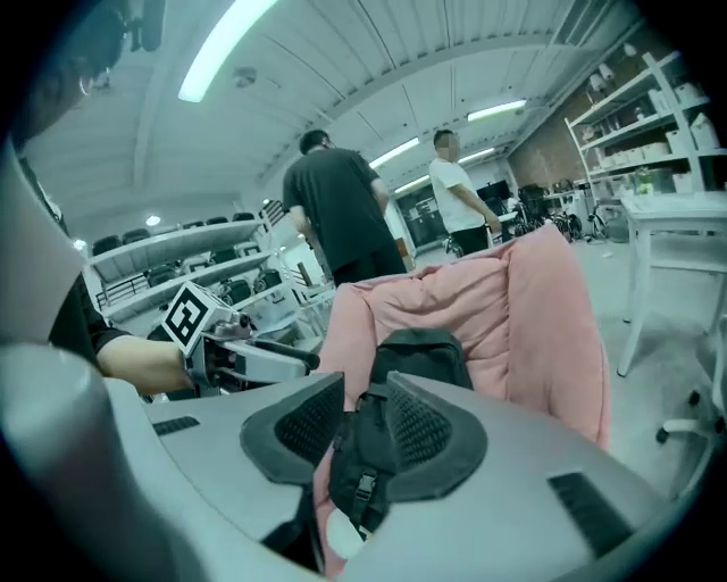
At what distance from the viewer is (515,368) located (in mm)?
243

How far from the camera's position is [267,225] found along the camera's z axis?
1.983m

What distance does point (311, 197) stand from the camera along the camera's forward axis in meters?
0.765

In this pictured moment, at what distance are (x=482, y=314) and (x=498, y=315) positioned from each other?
34mm

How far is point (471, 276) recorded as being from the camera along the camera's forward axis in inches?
13.31

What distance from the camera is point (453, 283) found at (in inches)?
14.20

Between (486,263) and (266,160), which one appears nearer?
(486,263)

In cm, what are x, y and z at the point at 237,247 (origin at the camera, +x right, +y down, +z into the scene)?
(-154.2, -51.4, 177.6)

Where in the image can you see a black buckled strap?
(362, 479)

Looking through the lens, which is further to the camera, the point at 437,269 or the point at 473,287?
the point at 437,269

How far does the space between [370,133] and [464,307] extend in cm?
355.7

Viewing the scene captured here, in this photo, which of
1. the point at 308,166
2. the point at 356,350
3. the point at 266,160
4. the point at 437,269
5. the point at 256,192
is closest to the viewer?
the point at 437,269

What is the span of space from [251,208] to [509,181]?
278.63 inches

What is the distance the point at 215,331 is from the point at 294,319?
212.1 centimetres

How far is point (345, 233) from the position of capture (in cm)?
77.9

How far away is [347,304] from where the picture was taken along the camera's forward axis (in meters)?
0.561

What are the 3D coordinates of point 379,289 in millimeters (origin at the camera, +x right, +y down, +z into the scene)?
(46, -1, 517)

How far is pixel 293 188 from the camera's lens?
77.7 cm
